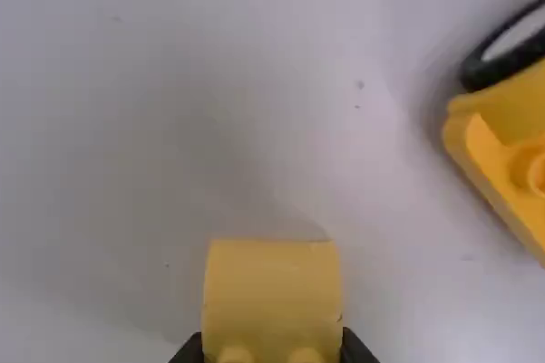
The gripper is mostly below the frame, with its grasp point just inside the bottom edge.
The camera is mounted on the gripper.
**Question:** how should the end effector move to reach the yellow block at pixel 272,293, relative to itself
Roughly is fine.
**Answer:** The end effector reaches the yellow block at pixel 272,293 with its fingertips after moving 0 cm to the left, 3 cm up and 1 cm back.

